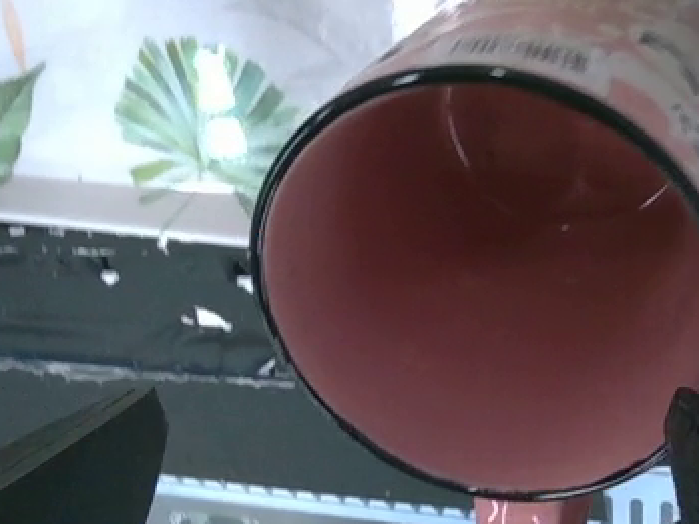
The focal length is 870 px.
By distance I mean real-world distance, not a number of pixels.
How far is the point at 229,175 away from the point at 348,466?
0.415ft

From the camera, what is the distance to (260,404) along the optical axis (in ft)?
1.14

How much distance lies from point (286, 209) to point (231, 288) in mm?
179

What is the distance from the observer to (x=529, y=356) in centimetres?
18.7

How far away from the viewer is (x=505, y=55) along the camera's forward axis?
0.437 ft

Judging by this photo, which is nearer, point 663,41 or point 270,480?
point 663,41

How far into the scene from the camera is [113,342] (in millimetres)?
365

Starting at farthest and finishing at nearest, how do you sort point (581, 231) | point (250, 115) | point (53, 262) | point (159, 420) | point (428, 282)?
point (53, 262)
point (250, 115)
point (581, 231)
point (428, 282)
point (159, 420)

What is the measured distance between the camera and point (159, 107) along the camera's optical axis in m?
0.30

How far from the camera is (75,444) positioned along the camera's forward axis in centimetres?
11.9

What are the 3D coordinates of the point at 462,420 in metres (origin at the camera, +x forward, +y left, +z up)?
(0.174, -0.023, -0.032)

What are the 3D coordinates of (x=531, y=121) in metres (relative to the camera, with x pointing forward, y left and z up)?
(0.232, -0.050, 0.038)

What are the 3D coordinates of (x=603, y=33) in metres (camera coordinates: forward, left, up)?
(0.149, -0.045, 0.040)

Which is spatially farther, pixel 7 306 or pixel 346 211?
pixel 7 306

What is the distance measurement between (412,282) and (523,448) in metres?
0.05

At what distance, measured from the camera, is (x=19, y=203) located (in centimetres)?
33.3

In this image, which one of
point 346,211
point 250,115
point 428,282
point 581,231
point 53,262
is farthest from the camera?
point 53,262

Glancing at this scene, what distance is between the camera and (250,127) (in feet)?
0.95

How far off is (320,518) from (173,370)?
0.288 feet

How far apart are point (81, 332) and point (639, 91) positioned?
0.29 meters

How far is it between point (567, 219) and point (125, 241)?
17.7 centimetres

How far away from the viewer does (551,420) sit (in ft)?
0.56

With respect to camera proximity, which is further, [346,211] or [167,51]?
[167,51]
